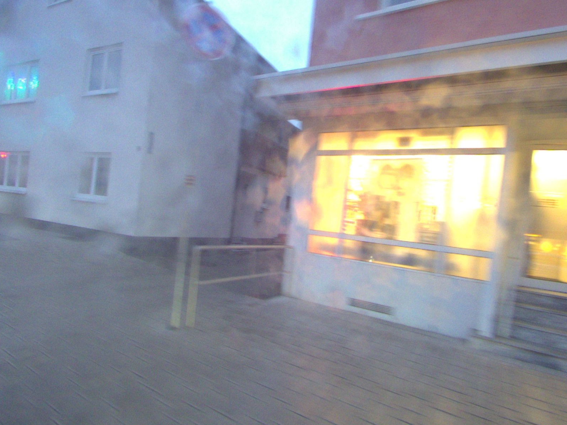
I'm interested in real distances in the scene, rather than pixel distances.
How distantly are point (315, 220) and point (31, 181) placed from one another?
9321mm

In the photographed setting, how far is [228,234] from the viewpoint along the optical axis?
38.8ft

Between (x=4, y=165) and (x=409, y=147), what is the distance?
1311 cm

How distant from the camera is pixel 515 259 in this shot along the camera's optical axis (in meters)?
5.48

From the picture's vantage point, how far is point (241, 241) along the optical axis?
13.4 meters

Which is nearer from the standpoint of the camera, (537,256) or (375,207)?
(375,207)

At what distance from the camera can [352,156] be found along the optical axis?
5836 millimetres

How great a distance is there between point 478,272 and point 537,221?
1526mm

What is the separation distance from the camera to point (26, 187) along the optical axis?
10561 millimetres

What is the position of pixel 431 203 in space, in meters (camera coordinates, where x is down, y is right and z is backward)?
(-0.12, 2.21, -5.33)

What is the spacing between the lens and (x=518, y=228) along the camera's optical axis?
5.46 m

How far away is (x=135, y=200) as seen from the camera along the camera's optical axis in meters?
8.39

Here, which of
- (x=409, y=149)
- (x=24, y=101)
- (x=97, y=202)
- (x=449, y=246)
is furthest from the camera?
(x=24, y=101)

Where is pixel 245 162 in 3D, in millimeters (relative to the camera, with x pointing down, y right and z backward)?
(-1670, -1331, -12236)

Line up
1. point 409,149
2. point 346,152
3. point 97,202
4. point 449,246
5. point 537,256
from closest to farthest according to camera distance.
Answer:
point 449,246 < point 409,149 < point 346,152 < point 537,256 < point 97,202

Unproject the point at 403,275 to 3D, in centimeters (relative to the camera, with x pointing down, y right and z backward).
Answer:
(90, 178, -526)

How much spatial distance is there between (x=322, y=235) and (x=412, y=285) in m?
1.62

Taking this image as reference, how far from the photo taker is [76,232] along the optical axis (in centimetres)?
933

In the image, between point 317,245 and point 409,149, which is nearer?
point 409,149

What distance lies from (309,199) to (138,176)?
4.60 meters

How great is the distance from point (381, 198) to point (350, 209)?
2.04ft

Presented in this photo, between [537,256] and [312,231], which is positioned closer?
[312,231]

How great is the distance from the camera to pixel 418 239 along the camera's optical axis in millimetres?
5281
